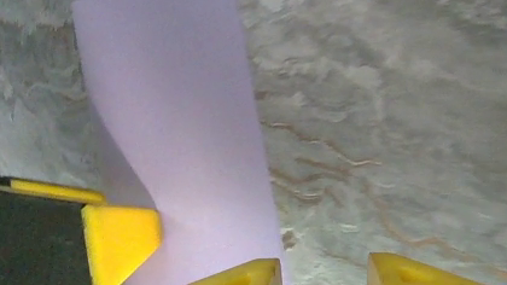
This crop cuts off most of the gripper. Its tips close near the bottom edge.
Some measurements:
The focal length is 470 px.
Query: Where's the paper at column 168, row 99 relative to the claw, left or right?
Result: Left
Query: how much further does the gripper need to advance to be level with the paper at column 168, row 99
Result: 0.117 meters
